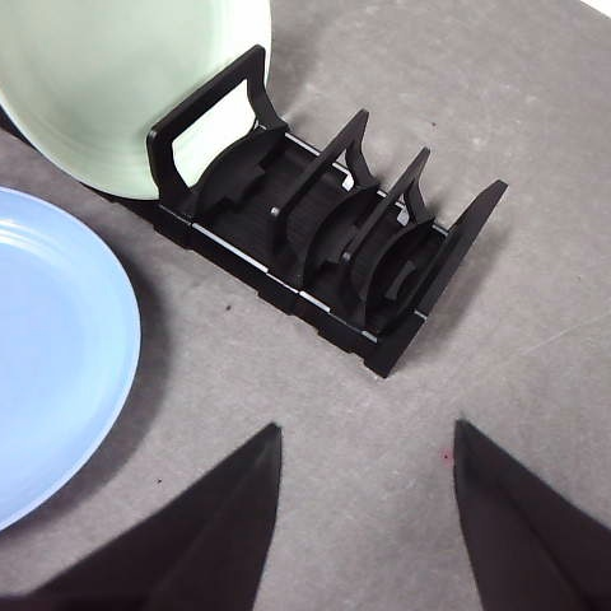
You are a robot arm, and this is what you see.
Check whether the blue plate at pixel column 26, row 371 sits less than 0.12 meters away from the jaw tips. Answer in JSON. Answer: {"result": false}
